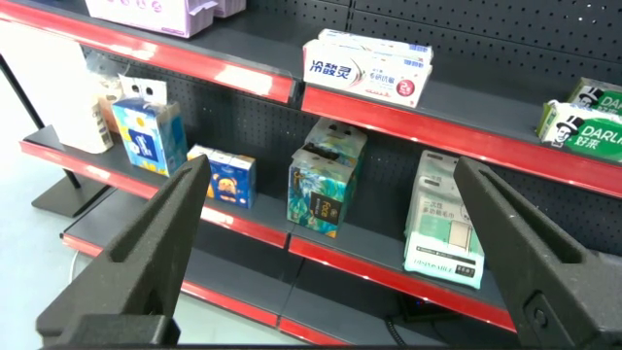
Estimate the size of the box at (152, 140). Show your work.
Physical size ≈ 18.8 cm
Edge pixels: (145, 101), (158, 172)
Apparent size = sqrt((158 - 145)^2 + (172 - 101)^2) = 72 px
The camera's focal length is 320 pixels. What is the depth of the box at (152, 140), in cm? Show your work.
Distance = focal length * physical size / apparent size = 320 * 18.8 / 72 = 83.6 cm
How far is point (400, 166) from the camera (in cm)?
90.7
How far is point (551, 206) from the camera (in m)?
0.849
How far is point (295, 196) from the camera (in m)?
0.740
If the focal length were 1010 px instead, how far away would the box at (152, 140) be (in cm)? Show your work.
Distance = focal length * physical size / apparent size = 1010 * 18.8 / 72 = 263.7 cm
